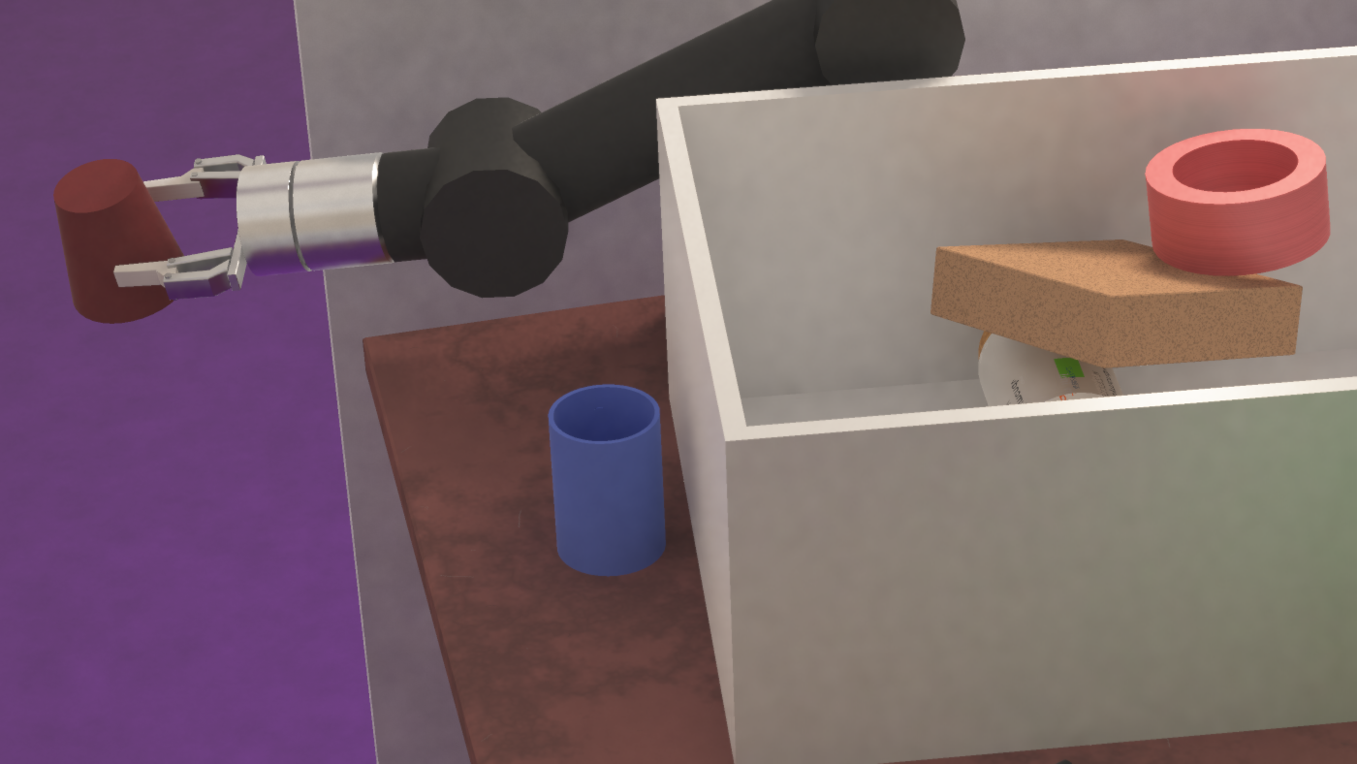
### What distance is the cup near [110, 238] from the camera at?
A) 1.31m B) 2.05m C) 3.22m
B

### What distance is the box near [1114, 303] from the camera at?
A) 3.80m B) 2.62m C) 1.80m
C

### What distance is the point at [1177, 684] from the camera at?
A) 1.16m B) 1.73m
B

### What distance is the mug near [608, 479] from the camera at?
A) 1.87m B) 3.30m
A

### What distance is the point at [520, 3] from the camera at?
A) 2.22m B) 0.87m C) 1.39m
A

